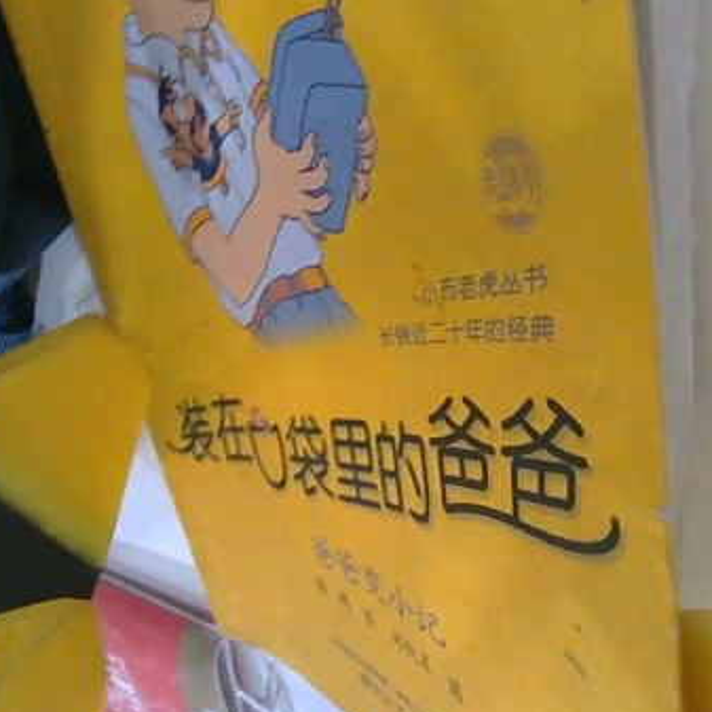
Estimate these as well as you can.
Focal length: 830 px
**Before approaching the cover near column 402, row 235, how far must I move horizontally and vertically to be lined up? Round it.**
right: 0 cm, up: 4 cm

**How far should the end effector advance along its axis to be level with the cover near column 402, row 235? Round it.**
3 cm

